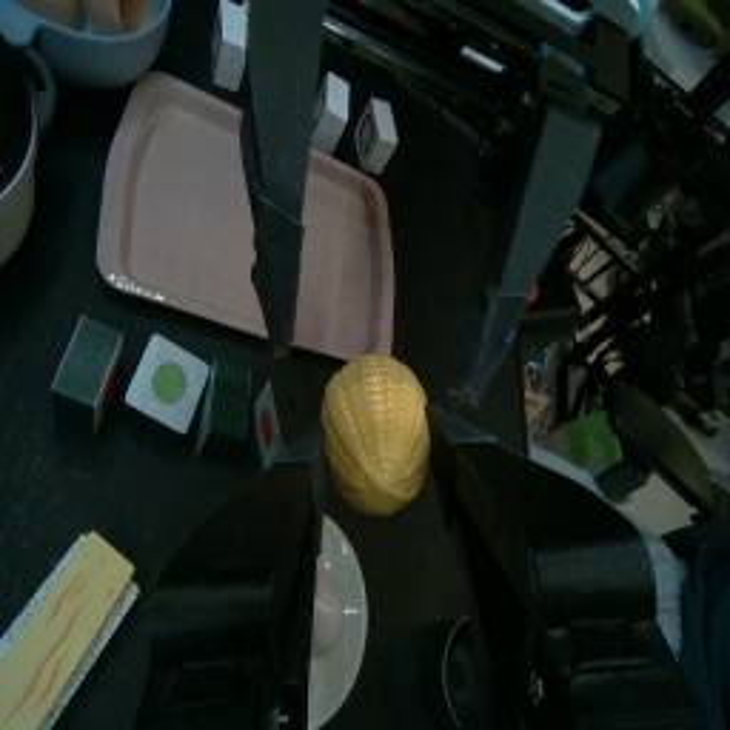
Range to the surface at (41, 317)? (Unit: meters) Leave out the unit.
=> 0.254
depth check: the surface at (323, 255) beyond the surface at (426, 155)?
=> no
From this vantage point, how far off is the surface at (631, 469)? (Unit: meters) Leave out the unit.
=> 0.804
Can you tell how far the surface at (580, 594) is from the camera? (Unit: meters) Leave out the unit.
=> 0.071
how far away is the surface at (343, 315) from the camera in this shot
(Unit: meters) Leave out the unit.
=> 0.363
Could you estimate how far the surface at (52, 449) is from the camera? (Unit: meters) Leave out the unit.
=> 0.238
